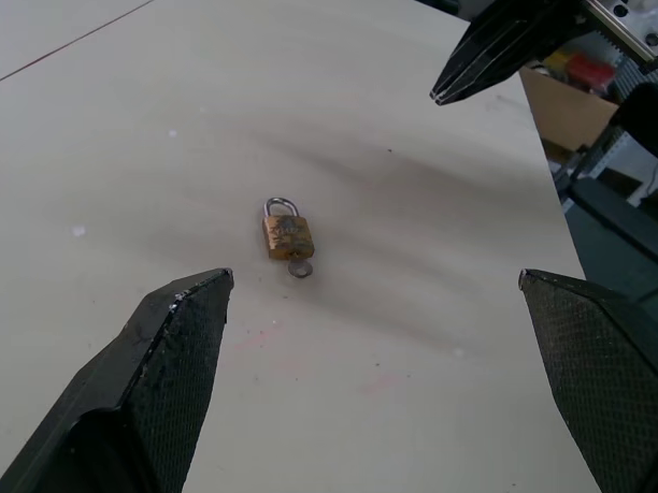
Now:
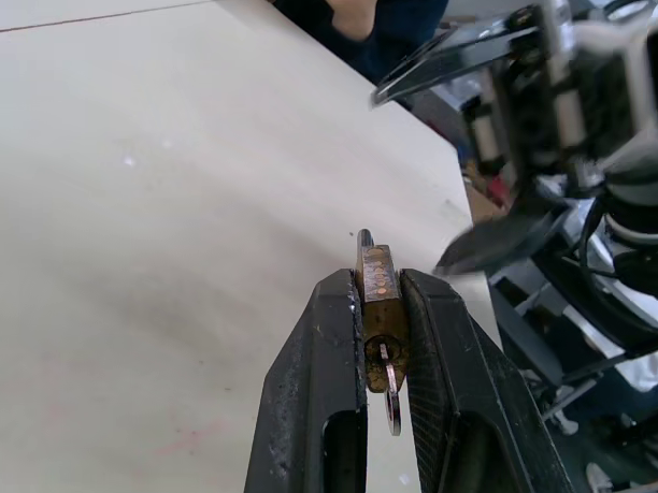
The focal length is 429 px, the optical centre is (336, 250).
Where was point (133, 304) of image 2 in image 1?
[195, 243]
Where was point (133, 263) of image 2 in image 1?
[189, 212]
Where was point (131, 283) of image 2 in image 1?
[190, 227]
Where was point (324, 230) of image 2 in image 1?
[361, 152]
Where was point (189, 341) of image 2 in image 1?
[245, 264]
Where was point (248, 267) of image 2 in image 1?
[290, 198]
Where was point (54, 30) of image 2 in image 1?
[90, 38]
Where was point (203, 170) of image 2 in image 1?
[237, 123]
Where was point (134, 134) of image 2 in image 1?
[172, 108]
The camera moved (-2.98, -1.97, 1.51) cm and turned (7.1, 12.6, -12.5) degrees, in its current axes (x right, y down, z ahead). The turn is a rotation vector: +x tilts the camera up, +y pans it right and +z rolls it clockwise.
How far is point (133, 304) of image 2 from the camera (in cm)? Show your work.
Same point in image 1: (195, 243)
Lens distortion: small
Corrected for the turn = (195, 243) rotated by (-7.1, -12.6, 12.5) degrees = (80, 253)
Parallax in x = 80 - 133 = -53 px
Pixels from centre = 80 - 336 = -256 px
Depth = (focal length * move right - pixels from centre * move ahead) / parallax = (429 * (-2.98) - (-256) * 1.51) / (-53) = (-1278.42 - (-386.56)) / (-53) = -891.86 / (-53) = 16.8 cm
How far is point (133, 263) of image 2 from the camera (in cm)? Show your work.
Same point in image 1: (189, 212)
Lens distortion: small
Corrected for the turn = (189, 212) rotated by (-7.1, -12.6, 12.5) degrees = (83, 219)
Parallax in x = 83 - 133 = -50 px
Pixels from centre = 83 - 336 = -253 px
Depth = (focal length * move right - pixels from centre * move ahead) / parallax = (429 * (-2.98) - (-253) * 1.51) / (-50) = (-1278.42 - (-382.03)) / (-50) = -896.39 / (-50) = 17.9 cm
